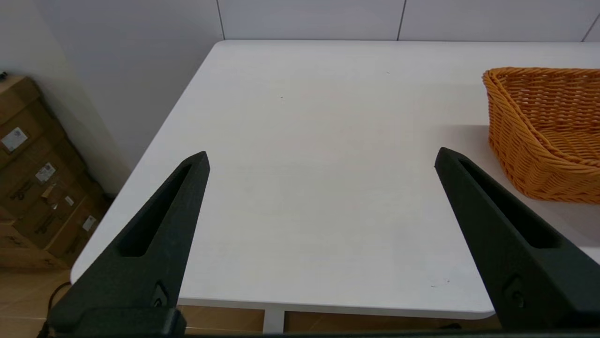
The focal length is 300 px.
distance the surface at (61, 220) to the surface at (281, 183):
42 inches
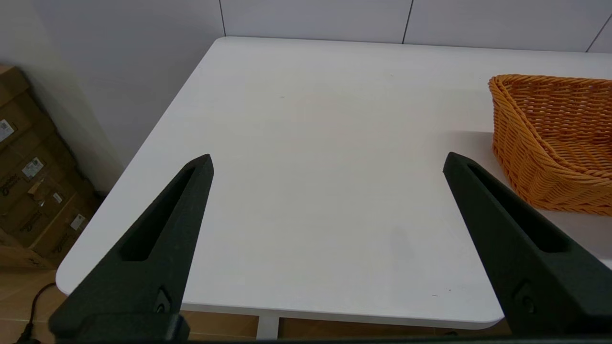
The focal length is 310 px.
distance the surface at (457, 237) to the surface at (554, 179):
4 inches
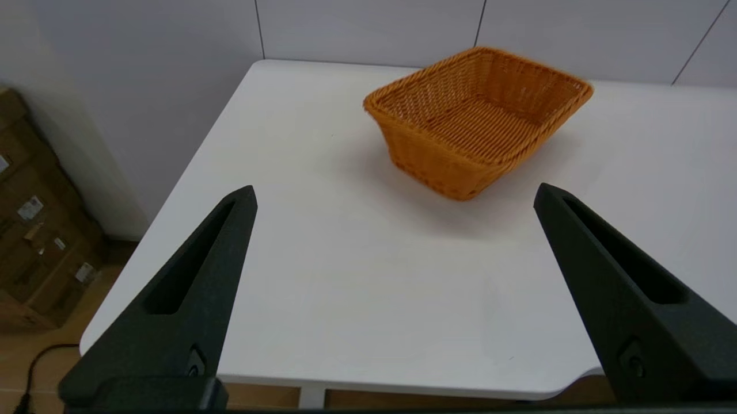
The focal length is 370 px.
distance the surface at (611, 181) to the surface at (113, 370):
23 inches
